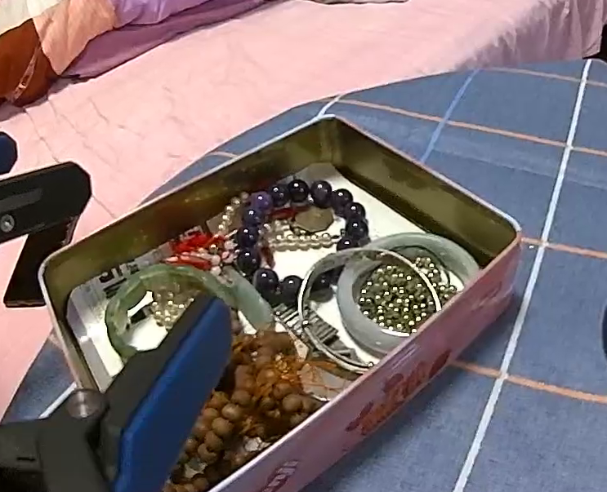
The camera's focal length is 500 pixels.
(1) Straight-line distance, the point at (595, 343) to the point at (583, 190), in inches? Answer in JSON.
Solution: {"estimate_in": 4.3}
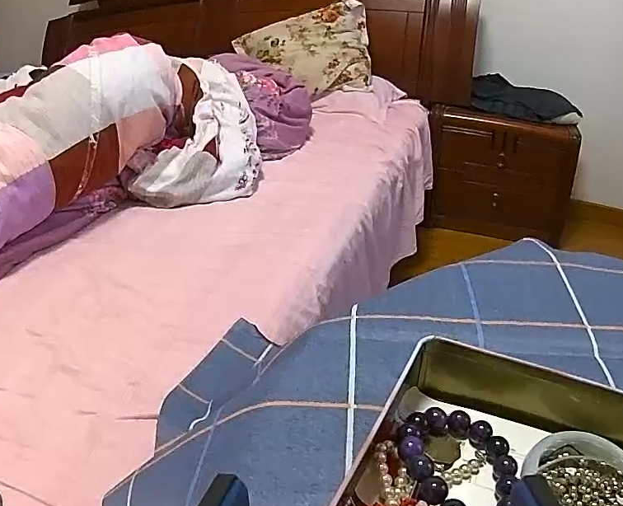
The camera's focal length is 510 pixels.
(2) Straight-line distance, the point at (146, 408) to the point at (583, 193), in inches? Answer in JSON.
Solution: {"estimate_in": 79.9}
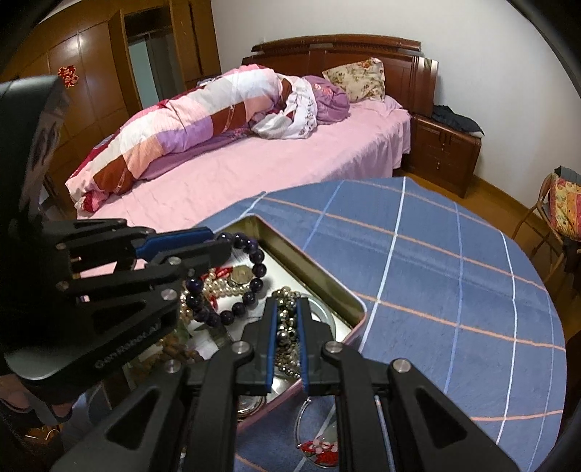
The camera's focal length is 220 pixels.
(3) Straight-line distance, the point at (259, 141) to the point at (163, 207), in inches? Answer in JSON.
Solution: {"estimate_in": 18.7}
